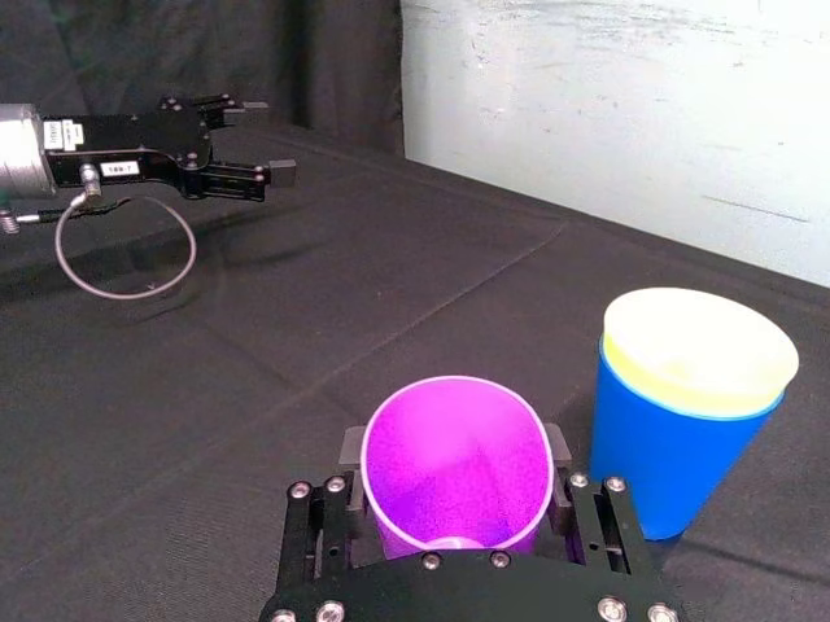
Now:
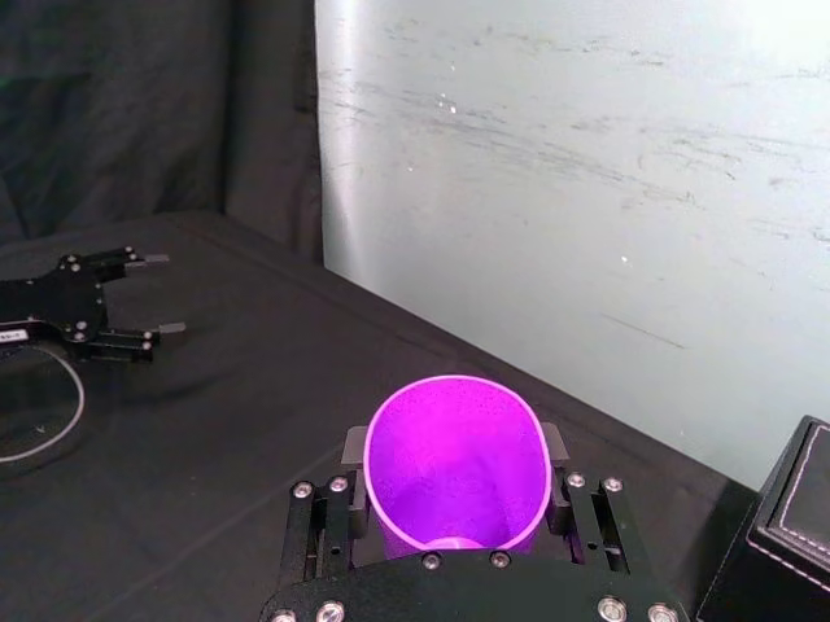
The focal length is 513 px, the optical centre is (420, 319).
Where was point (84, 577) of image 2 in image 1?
[221, 398]
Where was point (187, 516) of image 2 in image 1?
[313, 351]
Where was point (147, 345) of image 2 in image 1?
[260, 177]
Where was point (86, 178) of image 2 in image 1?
[155, 84]
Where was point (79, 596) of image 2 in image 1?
[219, 413]
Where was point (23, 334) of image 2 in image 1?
[135, 168]
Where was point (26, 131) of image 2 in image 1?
[96, 31]
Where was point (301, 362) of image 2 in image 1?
[400, 229]
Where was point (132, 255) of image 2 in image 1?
[231, 102]
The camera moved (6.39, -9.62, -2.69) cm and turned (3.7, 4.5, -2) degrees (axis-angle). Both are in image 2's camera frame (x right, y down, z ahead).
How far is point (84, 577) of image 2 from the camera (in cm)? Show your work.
Same point in image 1: (221, 398)
Lens distortion: small
Without the rotation = (221, 398) rotated by (-3.7, -4.5, 2) degrees = (167, 428)
Shift in y = 428 - 577 = -149 px
Pixels from centre = 428 - 319 = 109 px
Depth = (focal length * move down - pixels from centre * move ahead) / shift = (513 * (-9.62) - 109 * (-2.69)) / (-149) = (-4935.06 - (-293.21)) / (-149) = -4641.85 / (-149) = 31.2 cm
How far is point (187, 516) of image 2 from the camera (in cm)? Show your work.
Same point in image 1: (313, 351)
Lens distortion: small
Without the rotation = (313, 351) rotated by (-3.7, -4.5, 2) degrees = (268, 381)
Shift in y = 381 - 516 = -135 px
Pixels from centre = 381 - 319 = 62 px
Depth = (focal length * move down - pixels from centre * move ahead) / shift = (513 * (-9.62) - 62 * (-2.69)) / (-135) = (-4935.06 - (-166.78)) / (-135) = -4768.28 / (-135) = 35.3 cm
